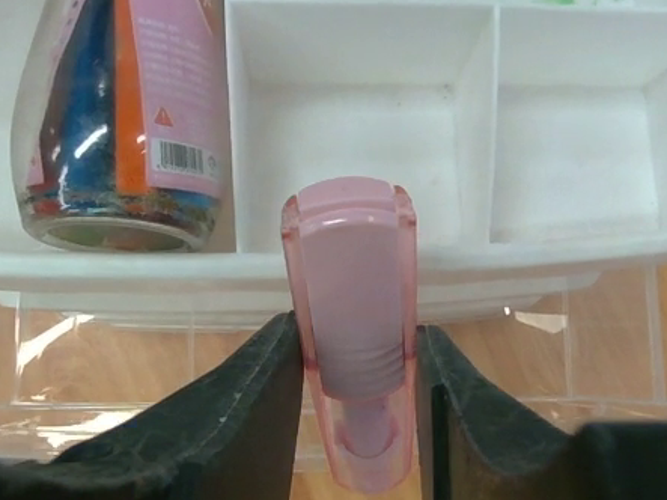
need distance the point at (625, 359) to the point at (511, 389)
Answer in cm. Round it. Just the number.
8
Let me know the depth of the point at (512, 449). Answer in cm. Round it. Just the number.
7
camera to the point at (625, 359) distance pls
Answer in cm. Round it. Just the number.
38
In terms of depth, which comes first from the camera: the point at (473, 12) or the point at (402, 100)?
point at (473, 12)
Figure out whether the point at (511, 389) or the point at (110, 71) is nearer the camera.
point at (110, 71)
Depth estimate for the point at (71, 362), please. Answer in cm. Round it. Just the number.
37
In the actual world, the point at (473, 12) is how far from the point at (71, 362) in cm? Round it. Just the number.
31
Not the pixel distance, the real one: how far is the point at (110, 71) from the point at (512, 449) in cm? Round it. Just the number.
12
